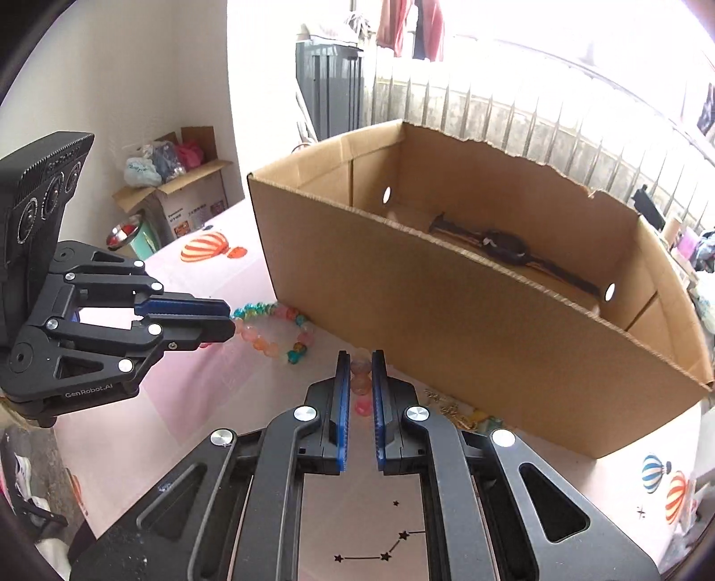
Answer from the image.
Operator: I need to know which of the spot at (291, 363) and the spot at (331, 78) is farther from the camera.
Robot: spot at (331, 78)
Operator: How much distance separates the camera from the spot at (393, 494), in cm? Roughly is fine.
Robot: 12
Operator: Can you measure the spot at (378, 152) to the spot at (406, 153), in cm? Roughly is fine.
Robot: 5
